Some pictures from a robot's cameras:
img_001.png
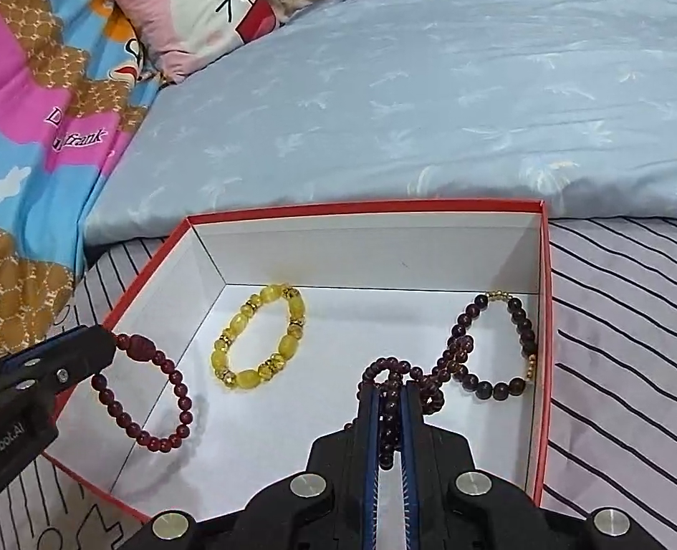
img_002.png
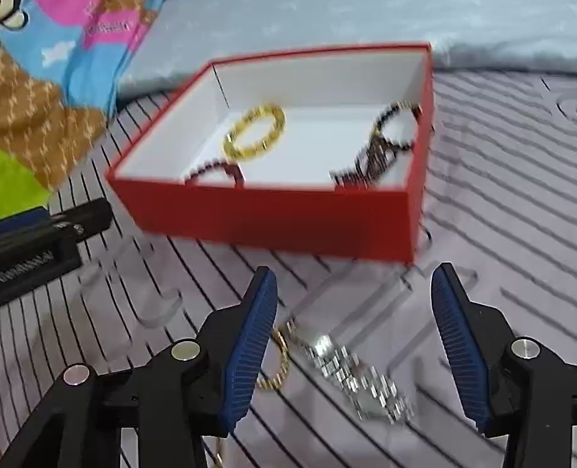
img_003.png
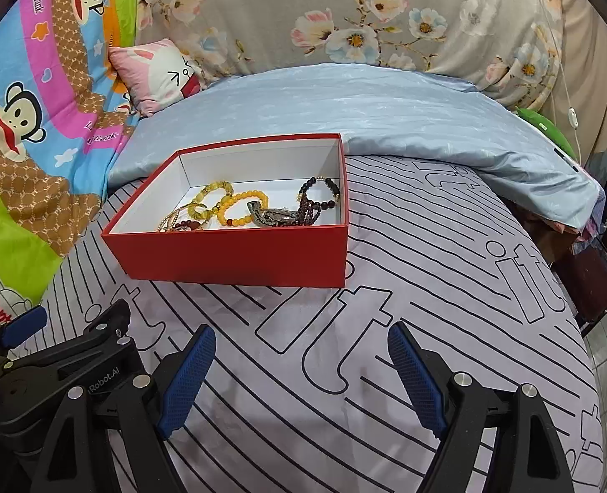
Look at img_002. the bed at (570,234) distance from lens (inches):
8
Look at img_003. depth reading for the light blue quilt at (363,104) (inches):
20
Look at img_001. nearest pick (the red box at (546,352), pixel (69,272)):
red box at (546,352)
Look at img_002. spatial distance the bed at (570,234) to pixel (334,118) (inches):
9
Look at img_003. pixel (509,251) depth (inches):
9
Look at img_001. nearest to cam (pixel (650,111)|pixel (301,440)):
pixel (301,440)
